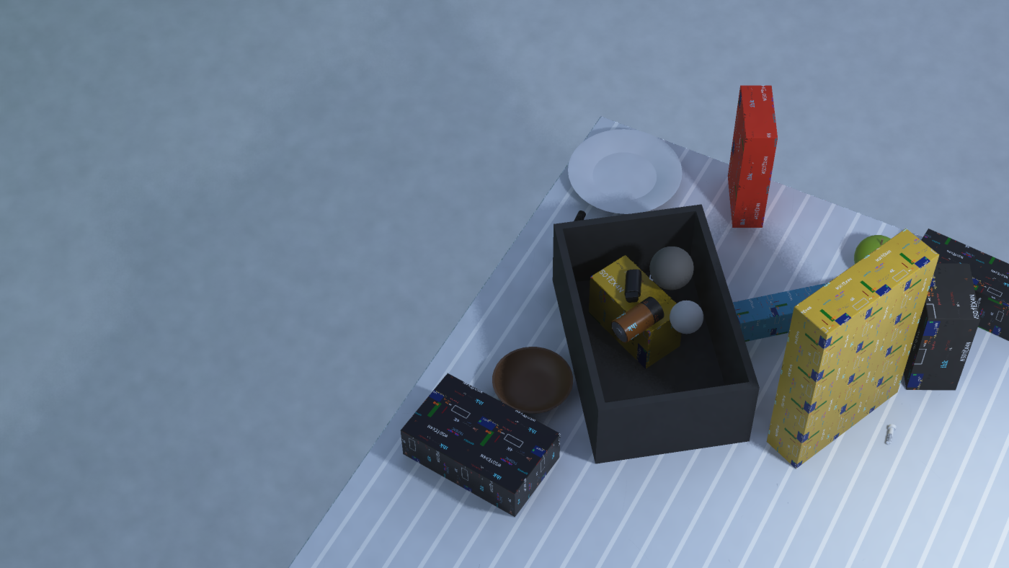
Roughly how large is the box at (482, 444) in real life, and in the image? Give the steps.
True size ≈ 17.9 cm
Opposite edges: (418, 408), (543, 478)
Apparent size = sqrt((543 - 418)^2 + (478 - 408)^2) = 143 px
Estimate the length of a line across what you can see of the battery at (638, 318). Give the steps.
True size ≈ 6.8 cm
Opposite edges: (616, 334), (659, 304)
Apparent size = sqrt((659 - 616)^2 + (334 - 304)^2) = 52 px
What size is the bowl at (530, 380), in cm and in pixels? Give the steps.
True size ≈ 10.4 cm
Opposite edges: (492, 380), (572, 380)
Apparent size = 572 - 492 = 80 px
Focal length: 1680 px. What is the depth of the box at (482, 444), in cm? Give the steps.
Distance = focal length * true size / apparent size = 1680 * 17.9 / 143 = 210.3 cm
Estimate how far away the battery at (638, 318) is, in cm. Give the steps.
Distance = focal length * true size / apparent size = 1680 * 6.8 / 52 = 219.7 cm
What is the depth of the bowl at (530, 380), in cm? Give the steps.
Distance = focal length * true size / apparent size = 1680 * 10.4 / 80 = 218.4 cm
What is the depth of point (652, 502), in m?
2.083
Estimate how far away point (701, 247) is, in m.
2.216
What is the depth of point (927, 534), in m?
2.051
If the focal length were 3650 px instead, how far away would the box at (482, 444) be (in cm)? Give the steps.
Distance = focal length * true size / apparent size = 3650 * 17.9 / 143 = 456.9 cm
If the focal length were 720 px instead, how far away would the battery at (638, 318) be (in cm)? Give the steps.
Distance = focal length * true size / apparent size = 720 * 6.8 / 52 = 94.2 cm
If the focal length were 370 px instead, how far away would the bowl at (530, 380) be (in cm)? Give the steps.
Distance = focal length * true size / apparent size = 370 * 10.4 / 80 = 48.1 cm
